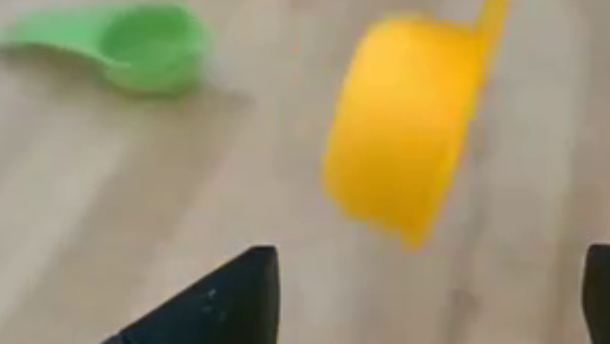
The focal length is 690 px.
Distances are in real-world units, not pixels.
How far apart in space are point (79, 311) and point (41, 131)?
12.1 centimetres

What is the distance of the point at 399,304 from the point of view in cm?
32.9

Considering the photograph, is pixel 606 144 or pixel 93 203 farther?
pixel 606 144

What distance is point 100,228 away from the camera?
0.353 m

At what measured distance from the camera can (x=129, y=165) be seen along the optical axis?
1.252 feet

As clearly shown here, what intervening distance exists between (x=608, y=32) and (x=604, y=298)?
448 mm

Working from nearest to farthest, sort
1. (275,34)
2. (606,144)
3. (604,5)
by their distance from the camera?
(606,144), (275,34), (604,5)

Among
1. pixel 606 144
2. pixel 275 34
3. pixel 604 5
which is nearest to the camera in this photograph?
pixel 606 144

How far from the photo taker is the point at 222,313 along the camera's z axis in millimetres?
81

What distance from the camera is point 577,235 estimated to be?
14.24 inches

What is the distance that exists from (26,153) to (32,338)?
11.4 cm

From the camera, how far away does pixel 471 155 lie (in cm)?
39.7

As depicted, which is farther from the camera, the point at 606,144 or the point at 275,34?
the point at 275,34

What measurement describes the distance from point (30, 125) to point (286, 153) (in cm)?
14.3

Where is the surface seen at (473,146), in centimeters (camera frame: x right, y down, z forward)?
(10.2, -1.5, 40.2)

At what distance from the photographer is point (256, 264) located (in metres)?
0.098

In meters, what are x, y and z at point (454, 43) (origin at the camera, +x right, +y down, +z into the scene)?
(0.036, -0.031, 0.160)

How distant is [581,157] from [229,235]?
0.215m

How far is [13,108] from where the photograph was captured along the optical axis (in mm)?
406

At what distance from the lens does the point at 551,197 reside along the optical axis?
0.378 metres

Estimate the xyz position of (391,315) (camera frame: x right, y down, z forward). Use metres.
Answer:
(0.042, 0.069, 0.326)

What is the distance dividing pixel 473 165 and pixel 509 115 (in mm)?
54

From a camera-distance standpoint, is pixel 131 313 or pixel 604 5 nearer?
pixel 131 313
